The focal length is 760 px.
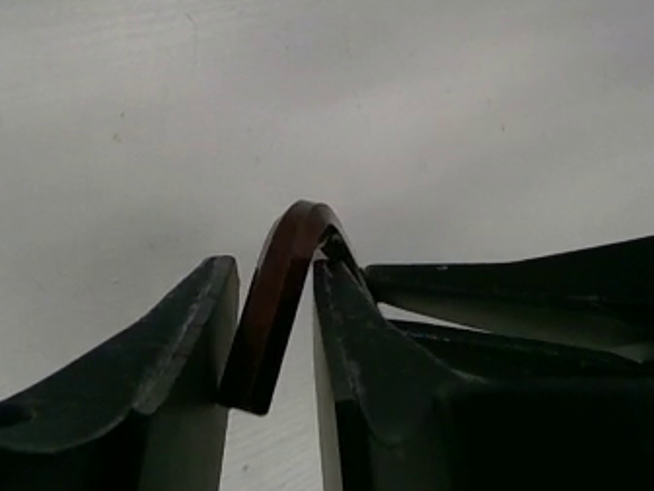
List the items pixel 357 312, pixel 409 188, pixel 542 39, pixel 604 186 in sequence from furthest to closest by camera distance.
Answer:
pixel 604 186 > pixel 542 39 > pixel 409 188 > pixel 357 312

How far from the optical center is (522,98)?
14.65 inches

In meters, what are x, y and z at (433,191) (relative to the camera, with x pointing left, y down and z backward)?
(-0.049, -0.025, -0.353)

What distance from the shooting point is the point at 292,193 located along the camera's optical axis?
0.309m

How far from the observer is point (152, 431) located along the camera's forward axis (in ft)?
0.267

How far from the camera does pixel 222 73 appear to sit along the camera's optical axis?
276mm

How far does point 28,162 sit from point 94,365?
0.570 ft

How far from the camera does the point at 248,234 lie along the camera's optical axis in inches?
11.86

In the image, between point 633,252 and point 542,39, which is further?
point 542,39

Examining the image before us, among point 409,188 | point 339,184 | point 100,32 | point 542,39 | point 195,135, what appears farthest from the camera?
point 542,39

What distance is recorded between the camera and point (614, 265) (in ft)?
0.505

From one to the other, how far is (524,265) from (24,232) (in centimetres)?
16.7

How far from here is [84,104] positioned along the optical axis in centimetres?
25.0

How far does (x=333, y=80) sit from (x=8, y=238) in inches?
5.44

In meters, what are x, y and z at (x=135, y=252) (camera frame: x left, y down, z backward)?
(0.070, 0.002, -0.276)

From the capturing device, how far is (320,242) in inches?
5.32

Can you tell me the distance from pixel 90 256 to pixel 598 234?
0.292m

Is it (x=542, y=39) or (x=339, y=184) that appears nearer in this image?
(x=339, y=184)

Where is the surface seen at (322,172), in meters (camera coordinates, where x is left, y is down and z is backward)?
(0.002, -0.031, -0.314)

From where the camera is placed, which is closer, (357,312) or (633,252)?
(357,312)

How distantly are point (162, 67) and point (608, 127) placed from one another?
263 mm

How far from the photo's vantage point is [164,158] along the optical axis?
27.2 cm

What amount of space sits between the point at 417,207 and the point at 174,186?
12.2cm
